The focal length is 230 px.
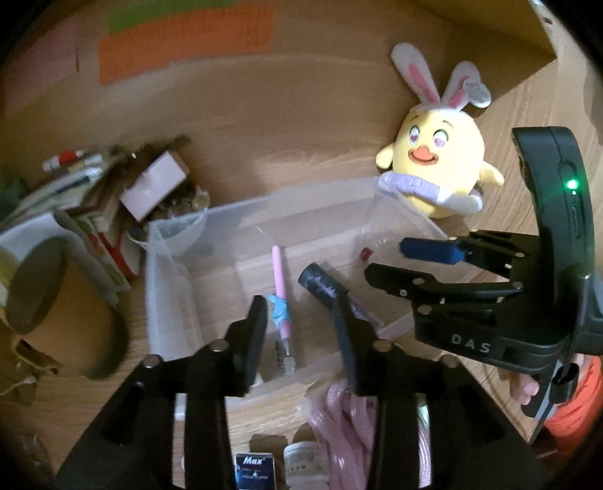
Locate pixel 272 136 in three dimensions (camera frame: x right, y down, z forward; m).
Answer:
(-0.038, -0.145, 0.287)

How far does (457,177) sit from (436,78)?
0.689 ft

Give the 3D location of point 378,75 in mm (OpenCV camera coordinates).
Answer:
(117, -255, 266)

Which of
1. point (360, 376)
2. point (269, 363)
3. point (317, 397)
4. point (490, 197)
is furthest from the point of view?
point (490, 197)

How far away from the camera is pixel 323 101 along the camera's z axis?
0.275 m

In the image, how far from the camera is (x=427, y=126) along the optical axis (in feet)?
0.851

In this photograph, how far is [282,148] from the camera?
1.001 feet

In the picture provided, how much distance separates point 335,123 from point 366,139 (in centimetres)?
7.1

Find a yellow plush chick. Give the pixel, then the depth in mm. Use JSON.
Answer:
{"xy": [439, 158], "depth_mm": 257}

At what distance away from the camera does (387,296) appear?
234mm

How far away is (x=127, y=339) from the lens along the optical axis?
173mm

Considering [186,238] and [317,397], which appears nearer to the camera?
[317,397]

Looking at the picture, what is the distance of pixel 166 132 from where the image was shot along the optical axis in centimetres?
22.1

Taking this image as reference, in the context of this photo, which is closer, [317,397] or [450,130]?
[317,397]

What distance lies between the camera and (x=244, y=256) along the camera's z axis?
0.256 metres

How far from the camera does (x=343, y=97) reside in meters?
0.279

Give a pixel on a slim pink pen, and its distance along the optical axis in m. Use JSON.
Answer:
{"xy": [281, 298], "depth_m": 0.212}

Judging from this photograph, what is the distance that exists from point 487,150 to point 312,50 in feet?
1.026

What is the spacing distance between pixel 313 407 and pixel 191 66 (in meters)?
0.345
